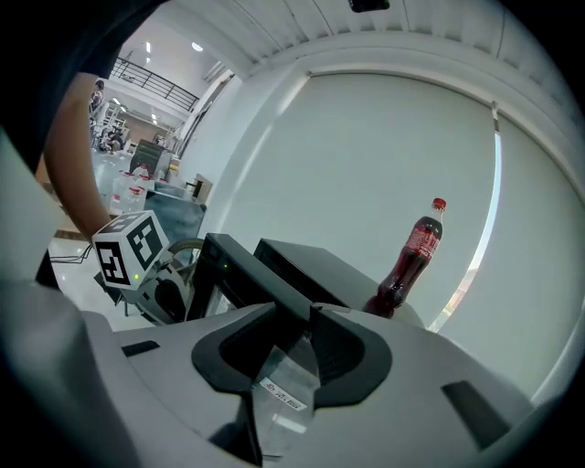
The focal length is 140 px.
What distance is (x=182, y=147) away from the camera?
287.1cm

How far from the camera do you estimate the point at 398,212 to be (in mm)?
567

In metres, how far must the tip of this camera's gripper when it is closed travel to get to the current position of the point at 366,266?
0.64

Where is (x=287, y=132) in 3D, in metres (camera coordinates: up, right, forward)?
(0.872, -0.053, 0.983)

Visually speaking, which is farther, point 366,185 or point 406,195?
point 366,185

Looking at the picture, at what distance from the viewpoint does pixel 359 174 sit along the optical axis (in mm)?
678

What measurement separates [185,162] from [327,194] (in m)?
2.70

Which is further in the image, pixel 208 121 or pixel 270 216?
pixel 208 121

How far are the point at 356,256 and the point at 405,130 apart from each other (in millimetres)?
793

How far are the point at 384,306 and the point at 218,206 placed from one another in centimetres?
133.4

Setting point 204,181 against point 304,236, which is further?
point 204,181

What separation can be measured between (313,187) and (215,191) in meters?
0.84

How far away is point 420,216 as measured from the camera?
0.51 metres

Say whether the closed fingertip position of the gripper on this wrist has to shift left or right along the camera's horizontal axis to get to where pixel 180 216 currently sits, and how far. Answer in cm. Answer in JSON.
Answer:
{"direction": "left", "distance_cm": 91.2}

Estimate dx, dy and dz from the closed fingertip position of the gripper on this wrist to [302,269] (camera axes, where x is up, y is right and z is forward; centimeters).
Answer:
(0.6, 1.9, 9.1)

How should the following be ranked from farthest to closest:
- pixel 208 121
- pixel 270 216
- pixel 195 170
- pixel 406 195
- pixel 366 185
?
pixel 208 121 → pixel 195 170 → pixel 270 216 → pixel 366 185 → pixel 406 195

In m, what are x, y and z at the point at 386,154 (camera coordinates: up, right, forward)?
(0.455, 0.504, 0.606)

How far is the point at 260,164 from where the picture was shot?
109.2cm

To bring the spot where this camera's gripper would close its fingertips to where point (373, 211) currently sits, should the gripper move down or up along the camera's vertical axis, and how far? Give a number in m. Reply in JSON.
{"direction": "up", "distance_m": 0.181}

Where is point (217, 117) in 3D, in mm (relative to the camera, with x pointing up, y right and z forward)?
(1783, -1143, 1513)

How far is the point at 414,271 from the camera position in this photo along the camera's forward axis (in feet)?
0.66

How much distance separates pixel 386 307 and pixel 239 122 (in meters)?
1.65

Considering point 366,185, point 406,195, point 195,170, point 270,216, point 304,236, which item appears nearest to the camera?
point 406,195

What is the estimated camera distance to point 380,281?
58.3 cm

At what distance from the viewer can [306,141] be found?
0.88 m

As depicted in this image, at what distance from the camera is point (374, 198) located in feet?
2.08

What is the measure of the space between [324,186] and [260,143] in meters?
0.82
